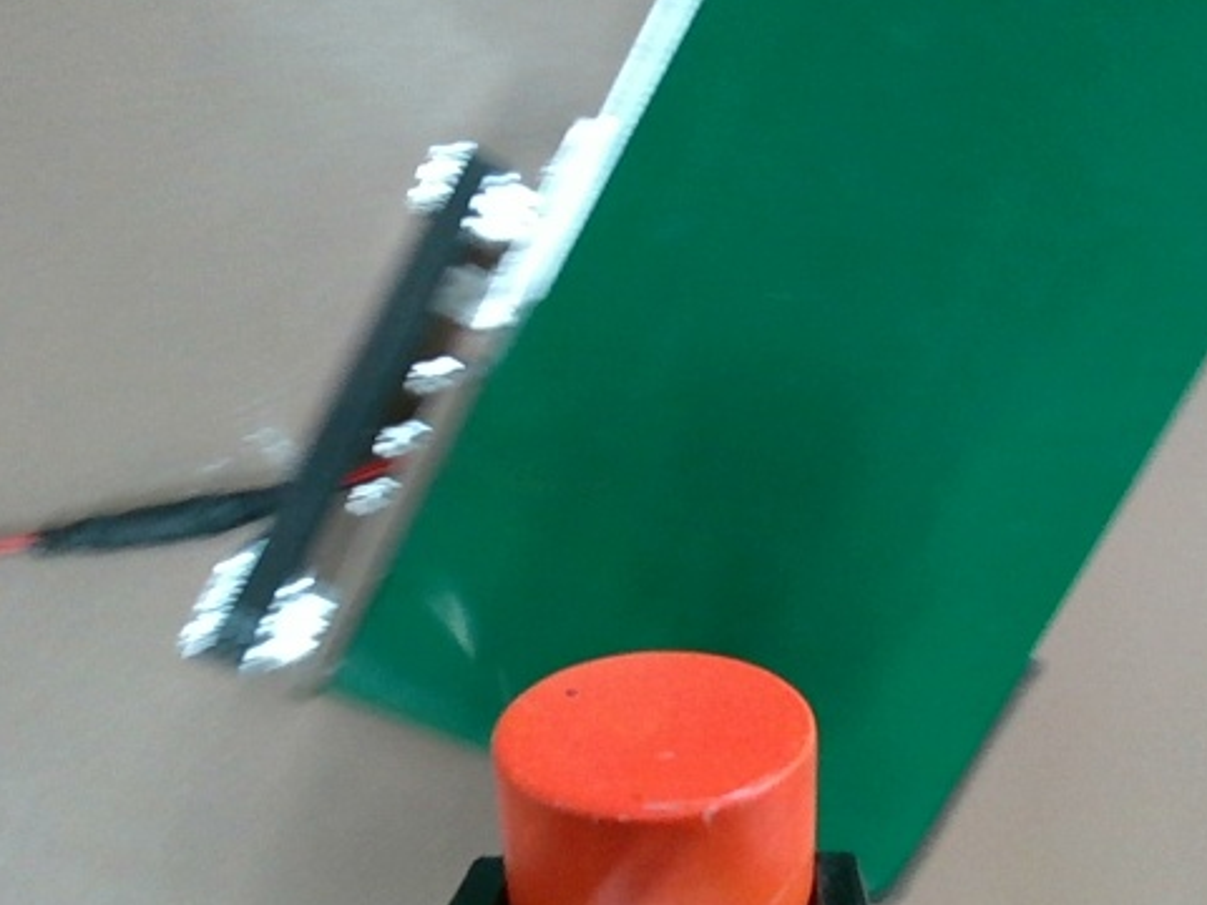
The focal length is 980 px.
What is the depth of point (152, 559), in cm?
25.4
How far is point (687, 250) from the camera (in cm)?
20.0
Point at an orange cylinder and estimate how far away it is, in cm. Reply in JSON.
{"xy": [655, 773], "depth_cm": 12.5}
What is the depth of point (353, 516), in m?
0.21
